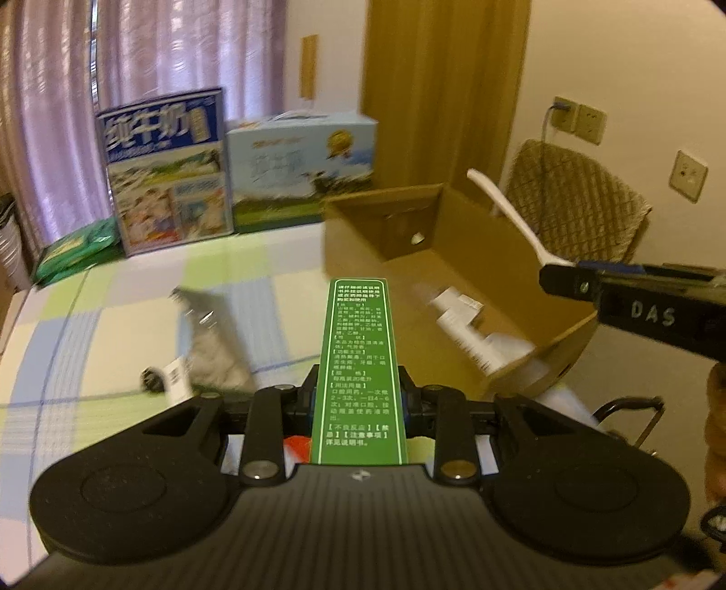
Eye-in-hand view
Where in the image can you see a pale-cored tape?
Not in frame.
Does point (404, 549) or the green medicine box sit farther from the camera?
The green medicine box.
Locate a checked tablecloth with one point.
(91, 326)
